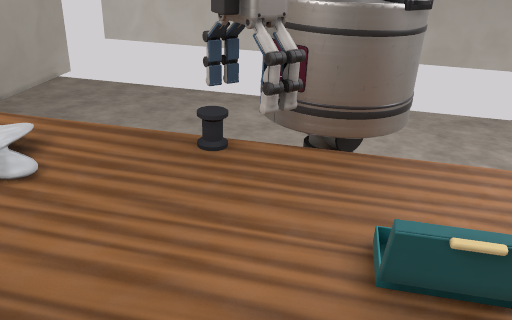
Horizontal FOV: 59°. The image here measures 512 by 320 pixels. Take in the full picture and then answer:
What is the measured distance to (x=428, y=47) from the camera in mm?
5081

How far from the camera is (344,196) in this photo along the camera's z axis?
2.336ft

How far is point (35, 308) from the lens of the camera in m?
0.470

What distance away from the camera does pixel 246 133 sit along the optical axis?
302.7 centimetres

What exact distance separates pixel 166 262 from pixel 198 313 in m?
0.095

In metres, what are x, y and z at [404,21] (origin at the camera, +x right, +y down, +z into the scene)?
(0.274, -0.255, 0.829)

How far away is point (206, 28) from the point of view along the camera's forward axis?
215.78 inches

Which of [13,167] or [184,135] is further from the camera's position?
[184,135]

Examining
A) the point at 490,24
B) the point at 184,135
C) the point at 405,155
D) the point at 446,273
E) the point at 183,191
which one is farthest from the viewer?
the point at 490,24

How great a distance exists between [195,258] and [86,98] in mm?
3316

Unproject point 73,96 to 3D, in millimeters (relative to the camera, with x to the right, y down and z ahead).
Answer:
(-1457, -507, 3591)

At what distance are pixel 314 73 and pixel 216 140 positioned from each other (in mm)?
228

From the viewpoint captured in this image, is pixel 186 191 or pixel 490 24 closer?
pixel 186 191

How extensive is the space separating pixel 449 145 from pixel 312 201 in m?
2.585

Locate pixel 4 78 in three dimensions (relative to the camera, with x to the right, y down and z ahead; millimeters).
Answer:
(-1925, -624, 3443)

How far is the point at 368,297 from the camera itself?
0.505 meters

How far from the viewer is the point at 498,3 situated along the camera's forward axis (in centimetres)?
476.7

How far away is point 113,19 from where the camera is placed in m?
5.662

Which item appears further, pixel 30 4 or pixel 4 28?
pixel 30 4

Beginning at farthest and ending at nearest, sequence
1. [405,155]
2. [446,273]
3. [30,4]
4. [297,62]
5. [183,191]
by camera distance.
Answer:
[30,4]
[405,155]
[183,191]
[297,62]
[446,273]

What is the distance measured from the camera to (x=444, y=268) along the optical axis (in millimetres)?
457

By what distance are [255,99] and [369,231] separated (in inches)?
124.05

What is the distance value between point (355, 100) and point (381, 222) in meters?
0.303
